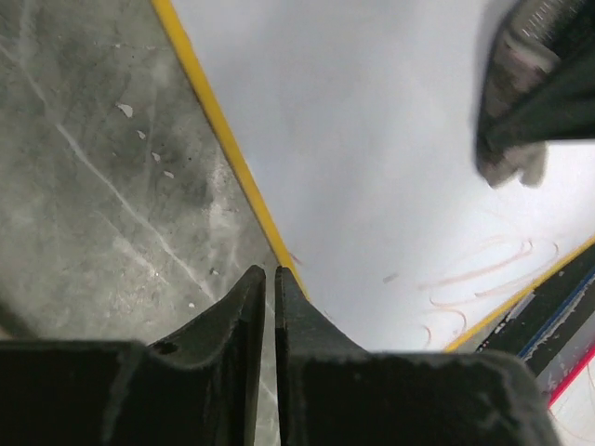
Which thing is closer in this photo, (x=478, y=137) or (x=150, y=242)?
(x=150, y=242)

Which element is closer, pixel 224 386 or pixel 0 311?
pixel 224 386

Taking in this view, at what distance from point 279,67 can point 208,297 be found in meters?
0.113

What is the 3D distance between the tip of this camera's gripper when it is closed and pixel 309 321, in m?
0.058

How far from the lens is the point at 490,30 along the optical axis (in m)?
0.208

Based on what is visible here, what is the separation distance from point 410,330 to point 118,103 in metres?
0.233

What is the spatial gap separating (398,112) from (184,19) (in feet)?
0.364

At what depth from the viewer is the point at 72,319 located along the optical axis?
0.171 meters

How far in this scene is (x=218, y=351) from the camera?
7.2 centimetres

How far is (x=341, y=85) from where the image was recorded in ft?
0.606

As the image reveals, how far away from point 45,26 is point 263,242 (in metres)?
0.123

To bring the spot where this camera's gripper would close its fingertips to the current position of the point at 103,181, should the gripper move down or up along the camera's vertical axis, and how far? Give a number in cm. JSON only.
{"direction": "up", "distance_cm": 3.5}

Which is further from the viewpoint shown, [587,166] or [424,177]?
[587,166]

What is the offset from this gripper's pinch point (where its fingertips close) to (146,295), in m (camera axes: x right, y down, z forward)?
(-0.059, 0.015, 0.033)

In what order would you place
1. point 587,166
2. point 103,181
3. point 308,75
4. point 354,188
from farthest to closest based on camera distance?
point 587,166 > point 354,188 > point 308,75 > point 103,181

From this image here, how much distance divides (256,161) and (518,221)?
208 mm

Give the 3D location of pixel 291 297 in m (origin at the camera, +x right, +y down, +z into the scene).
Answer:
(-0.002, 0.020, 0.108)

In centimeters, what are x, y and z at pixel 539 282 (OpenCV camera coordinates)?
(20.3, 5.0, 34.0)

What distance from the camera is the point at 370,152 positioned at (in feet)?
0.678

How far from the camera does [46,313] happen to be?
0.540ft

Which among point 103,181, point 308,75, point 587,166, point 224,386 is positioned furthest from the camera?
point 587,166

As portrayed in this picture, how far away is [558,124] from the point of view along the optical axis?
0.202 metres

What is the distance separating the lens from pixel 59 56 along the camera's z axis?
0.133 meters

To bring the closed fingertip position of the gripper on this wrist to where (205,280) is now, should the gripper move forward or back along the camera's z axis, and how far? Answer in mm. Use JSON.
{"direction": "forward", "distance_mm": 44}

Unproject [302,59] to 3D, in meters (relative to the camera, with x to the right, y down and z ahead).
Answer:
(0.002, -0.070, 0.171)

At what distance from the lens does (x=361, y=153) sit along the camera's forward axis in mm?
204

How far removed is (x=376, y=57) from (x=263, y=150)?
0.068 metres
